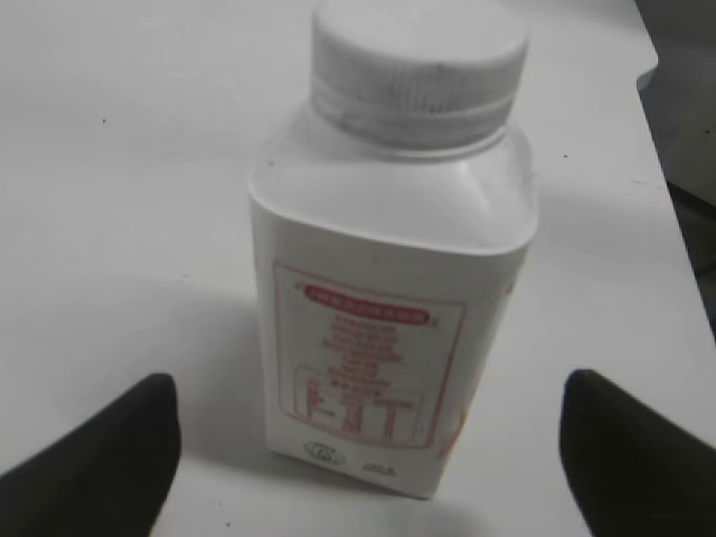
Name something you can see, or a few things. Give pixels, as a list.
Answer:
- cap [416,62]
- bottle [393,303]

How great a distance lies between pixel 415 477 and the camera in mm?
156

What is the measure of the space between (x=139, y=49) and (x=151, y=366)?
0.199 metres

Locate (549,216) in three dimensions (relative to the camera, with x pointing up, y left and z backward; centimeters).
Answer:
(1.7, -8.9, -26.0)

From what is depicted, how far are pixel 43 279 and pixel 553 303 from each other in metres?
0.192

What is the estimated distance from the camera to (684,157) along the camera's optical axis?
0.929 metres

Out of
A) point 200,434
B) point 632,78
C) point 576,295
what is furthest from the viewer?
point 632,78

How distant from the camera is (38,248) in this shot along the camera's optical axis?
7.99 inches

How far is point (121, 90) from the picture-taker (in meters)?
0.275

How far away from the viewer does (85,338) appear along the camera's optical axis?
7.17 inches

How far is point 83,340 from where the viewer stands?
181 millimetres

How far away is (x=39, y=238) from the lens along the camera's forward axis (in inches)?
8.12

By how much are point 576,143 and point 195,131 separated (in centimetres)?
20.6

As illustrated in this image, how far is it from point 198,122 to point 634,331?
21.7 cm

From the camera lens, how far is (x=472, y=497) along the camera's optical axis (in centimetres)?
16.8

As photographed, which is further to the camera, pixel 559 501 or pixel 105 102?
pixel 105 102

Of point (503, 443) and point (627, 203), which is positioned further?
point (627, 203)

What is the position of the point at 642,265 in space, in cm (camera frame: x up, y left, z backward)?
(-0.6, -12.8, -25.1)
